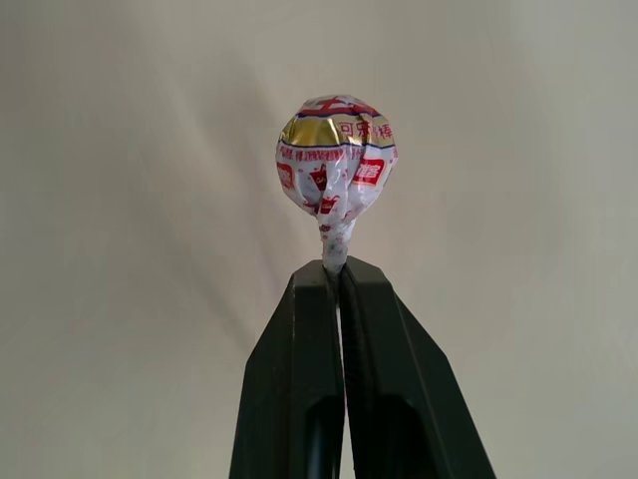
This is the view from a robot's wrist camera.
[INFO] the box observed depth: not in view
